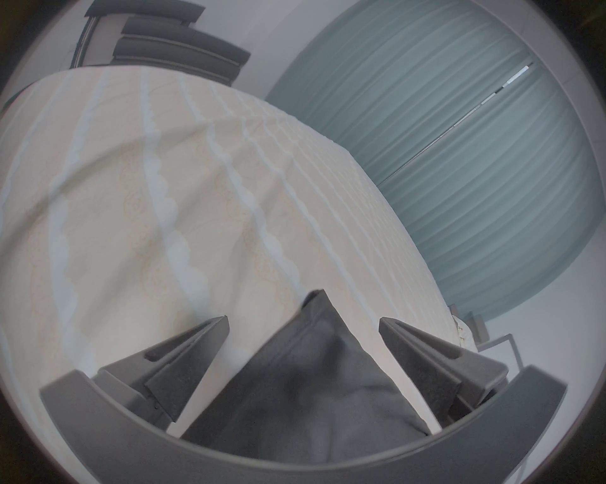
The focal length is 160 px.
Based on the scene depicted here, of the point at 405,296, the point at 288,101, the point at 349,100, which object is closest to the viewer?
the point at 405,296

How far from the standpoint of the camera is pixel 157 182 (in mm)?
95

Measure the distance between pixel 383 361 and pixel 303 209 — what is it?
216 mm

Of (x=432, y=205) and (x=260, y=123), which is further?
(x=432, y=205)

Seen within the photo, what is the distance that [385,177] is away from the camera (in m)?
1.22

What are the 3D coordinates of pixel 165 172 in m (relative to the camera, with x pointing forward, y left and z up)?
(0.103, 0.112, 0.057)

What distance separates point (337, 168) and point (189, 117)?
0.41 meters

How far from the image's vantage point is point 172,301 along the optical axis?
2.86 inches

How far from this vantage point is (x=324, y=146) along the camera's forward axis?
1.823ft

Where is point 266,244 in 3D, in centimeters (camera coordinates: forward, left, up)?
(14.0, 3.1, -0.1)

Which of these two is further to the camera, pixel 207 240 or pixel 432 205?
pixel 432 205

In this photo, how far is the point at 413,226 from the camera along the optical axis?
1195 millimetres

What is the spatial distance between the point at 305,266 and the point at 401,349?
0.11m

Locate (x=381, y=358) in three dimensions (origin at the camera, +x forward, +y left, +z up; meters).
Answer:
(0.159, -0.094, -0.139)

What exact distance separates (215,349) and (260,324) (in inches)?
1.37

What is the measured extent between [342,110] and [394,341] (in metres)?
1.75

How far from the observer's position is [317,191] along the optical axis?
267mm

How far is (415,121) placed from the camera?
0.95 m

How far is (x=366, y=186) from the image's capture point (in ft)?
2.14

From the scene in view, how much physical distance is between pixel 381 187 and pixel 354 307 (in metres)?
1.35

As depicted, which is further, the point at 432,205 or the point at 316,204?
the point at 432,205

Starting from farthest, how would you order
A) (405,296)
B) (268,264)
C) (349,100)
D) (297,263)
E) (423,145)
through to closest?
(349,100)
(423,145)
(405,296)
(297,263)
(268,264)

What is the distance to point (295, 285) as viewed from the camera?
0.14 m
